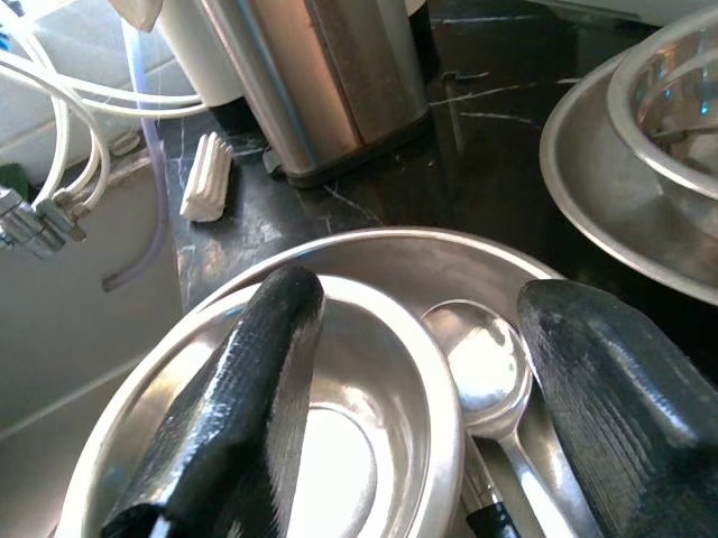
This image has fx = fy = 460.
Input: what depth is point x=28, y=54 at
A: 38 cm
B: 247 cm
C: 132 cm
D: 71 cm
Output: A
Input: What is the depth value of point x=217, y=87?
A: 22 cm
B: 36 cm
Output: B
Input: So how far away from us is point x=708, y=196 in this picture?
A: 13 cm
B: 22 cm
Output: A
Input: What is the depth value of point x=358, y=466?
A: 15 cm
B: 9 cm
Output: A
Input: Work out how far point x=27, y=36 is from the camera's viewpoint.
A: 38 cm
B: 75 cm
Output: A
